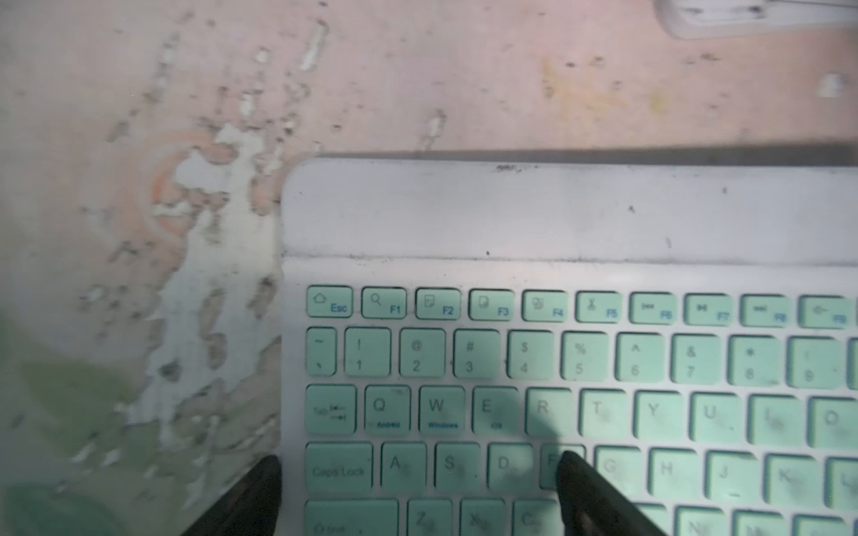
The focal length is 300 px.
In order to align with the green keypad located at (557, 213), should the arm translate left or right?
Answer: right
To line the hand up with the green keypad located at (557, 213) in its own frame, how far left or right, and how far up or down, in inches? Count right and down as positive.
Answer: 1.6, -2.5
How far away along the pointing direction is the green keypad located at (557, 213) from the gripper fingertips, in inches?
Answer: 1.1
